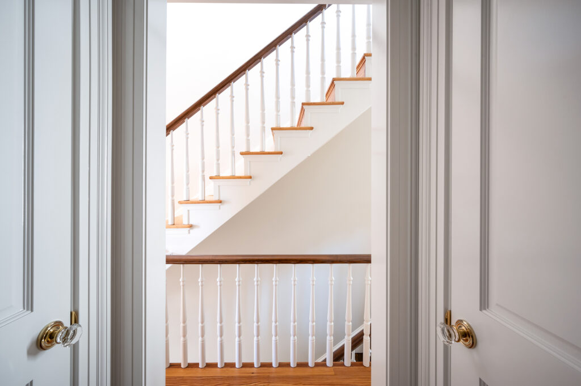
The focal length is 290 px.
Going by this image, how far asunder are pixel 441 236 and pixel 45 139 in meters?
0.98

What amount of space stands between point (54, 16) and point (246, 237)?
8.72 ft

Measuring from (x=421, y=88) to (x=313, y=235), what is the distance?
246 cm

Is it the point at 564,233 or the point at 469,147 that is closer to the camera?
the point at 564,233

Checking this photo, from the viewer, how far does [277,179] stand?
236cm

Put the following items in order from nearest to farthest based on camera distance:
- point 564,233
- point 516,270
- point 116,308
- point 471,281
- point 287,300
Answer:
1. point 564,233
2. point 516,270
3. point 471,281
4. point 116,308
5. point 287,300

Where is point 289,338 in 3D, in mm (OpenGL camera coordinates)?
(-15, -1520, -3023)

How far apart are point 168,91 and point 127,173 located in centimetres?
276

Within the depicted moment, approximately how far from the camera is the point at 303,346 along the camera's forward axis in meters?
3.03

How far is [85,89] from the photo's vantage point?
2.44ft

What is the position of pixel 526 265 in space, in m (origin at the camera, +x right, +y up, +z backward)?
(0.43, -0.13, -0.53)

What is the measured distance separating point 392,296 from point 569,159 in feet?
2.03

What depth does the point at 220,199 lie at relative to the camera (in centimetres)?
238

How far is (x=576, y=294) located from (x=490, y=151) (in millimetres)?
299

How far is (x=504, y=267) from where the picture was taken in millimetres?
584

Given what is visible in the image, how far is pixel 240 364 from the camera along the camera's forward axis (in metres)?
1.67

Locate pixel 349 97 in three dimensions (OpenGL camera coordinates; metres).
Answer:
(0.47, 0.76, -2.30)

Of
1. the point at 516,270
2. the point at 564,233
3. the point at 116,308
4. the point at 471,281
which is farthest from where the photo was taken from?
the point at 116,308

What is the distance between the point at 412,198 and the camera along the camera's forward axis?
0.91 meters

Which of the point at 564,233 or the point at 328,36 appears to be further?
the point at 328,36

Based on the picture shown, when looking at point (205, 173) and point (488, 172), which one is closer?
point (488, 172)

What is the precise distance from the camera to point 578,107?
44cm

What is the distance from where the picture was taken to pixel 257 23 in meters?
3.29
